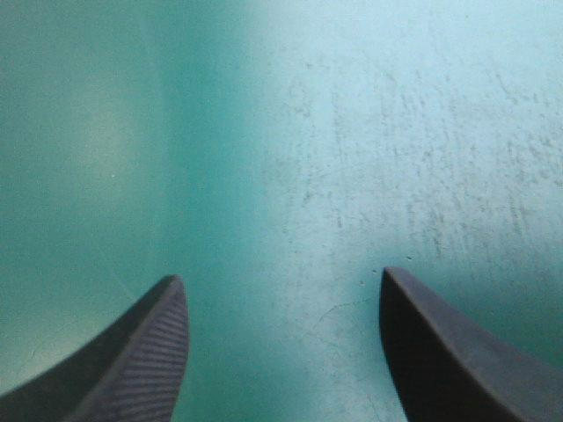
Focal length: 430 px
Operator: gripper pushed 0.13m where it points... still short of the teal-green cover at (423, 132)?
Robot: Yes
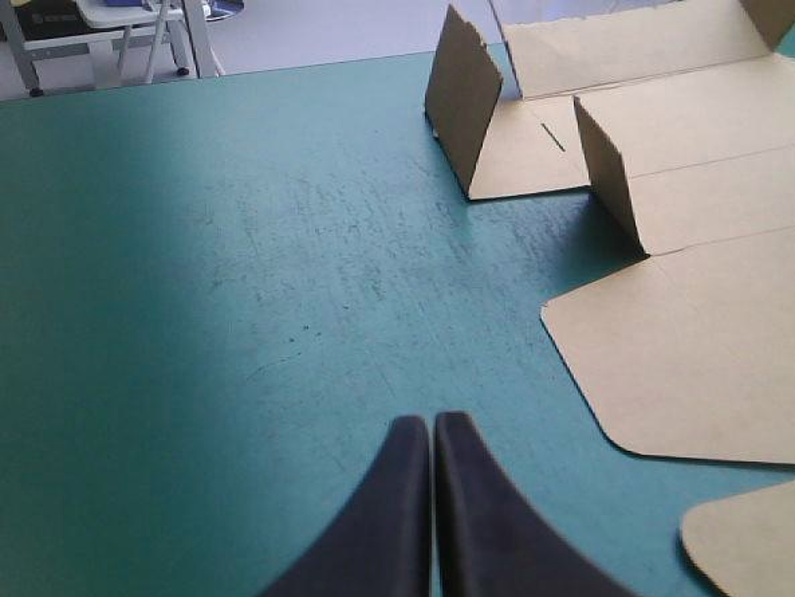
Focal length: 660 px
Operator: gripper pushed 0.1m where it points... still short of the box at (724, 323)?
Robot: Yes
